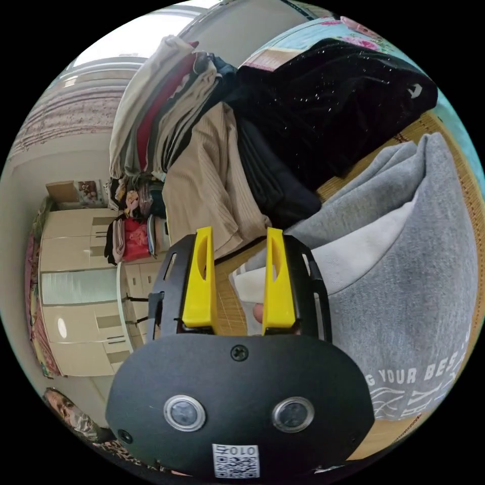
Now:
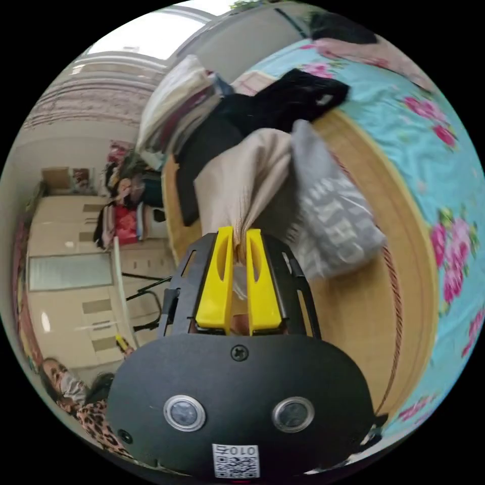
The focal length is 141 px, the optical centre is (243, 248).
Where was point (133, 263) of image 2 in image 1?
[147, 278]
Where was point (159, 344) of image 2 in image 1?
on the gripper
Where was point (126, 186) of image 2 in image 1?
[133, 198]
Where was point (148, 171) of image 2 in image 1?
[155, 182]
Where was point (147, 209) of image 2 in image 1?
[157, 221]
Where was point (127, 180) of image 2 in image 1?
[134, 192]
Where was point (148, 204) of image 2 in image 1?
[158, 216]
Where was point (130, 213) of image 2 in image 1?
[140, 227]
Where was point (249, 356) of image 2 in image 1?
on the gripper
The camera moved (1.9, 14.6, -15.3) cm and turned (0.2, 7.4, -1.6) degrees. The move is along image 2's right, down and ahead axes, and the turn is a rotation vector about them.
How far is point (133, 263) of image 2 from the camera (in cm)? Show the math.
In image 1: (147, 278)
Lens distortion: too large to triangulate
Depth by eye ≈ 155.2 cm
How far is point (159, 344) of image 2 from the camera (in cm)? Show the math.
In image 1: it moves with the camera, so can't triangulate
Depth by eye ≈ 4.5 cm
